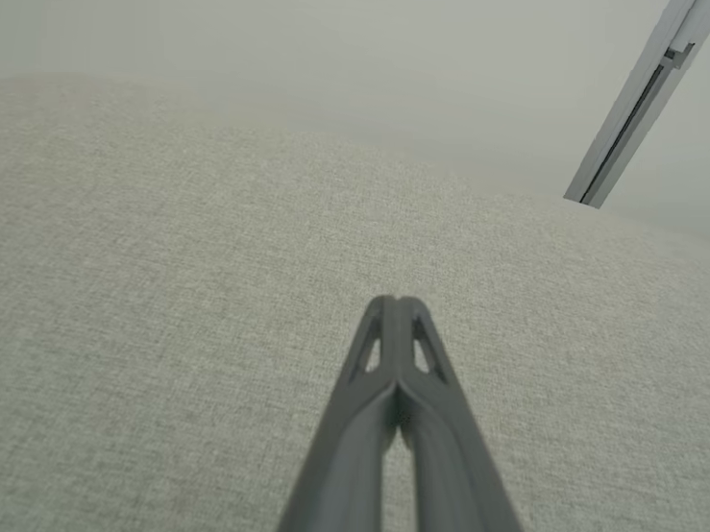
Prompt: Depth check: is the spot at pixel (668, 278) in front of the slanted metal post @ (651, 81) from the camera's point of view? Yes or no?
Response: Yes.

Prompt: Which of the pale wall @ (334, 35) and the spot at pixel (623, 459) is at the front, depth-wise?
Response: spot at pixel (623, 459)

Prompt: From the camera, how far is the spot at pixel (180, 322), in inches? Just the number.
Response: 7.9

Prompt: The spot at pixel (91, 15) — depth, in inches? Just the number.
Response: 27.7

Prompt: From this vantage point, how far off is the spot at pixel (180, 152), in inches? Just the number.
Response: 12.6

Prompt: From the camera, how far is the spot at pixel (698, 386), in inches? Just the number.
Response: 8.9

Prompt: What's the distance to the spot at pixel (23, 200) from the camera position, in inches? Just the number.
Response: 9.8

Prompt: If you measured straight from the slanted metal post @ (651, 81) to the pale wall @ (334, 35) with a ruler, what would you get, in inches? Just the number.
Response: 17.5

